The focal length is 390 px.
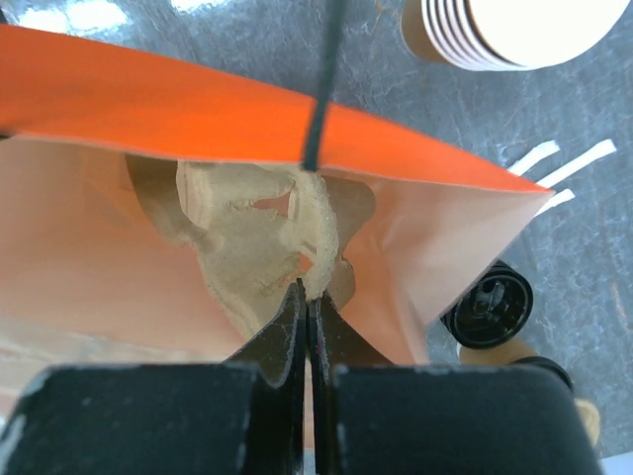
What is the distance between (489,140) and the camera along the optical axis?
37.5 cm

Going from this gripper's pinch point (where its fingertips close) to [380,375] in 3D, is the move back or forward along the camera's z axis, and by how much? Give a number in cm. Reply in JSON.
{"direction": "back", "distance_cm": 11.5}

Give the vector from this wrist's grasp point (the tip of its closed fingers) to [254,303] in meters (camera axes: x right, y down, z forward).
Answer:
(-0.026, 0.009, 0.030)

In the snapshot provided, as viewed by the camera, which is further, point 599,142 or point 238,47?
point 599,142

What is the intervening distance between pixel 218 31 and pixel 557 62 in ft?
0.83

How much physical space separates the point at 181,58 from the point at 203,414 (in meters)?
0.35

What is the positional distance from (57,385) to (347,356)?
0.185ft

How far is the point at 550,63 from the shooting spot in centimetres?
20.5

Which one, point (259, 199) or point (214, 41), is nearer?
point (259, 199)

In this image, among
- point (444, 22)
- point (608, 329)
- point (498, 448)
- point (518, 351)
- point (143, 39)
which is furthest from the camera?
point (608, 329)

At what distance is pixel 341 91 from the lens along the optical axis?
34.6 cm

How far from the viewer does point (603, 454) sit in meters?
0.55

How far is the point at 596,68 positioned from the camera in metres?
0.36

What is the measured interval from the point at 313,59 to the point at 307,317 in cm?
28.6

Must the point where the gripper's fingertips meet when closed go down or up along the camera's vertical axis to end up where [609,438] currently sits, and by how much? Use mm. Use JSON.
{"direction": "down", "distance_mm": 262}

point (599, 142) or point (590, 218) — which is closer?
point (599, 142)

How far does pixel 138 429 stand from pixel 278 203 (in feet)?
0.55

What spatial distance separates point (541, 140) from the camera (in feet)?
1.25

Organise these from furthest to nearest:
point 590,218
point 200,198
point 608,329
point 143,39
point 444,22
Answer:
point 608,329, point 590,218, point 143,39, point 444,22, point 200,198

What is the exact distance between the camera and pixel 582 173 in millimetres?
398

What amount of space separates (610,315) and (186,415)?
57.6cm

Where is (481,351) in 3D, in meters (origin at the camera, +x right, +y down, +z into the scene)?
(0.174, 0.119, 0.403)

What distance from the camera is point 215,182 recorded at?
0.18 meters

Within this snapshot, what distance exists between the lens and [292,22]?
323mm

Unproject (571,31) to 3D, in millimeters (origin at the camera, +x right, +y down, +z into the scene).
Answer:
(133, -107, 199)

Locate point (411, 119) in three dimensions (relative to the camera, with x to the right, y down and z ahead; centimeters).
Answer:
(9.1, -11.1, 36.1)

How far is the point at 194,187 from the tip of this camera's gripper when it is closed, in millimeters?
82
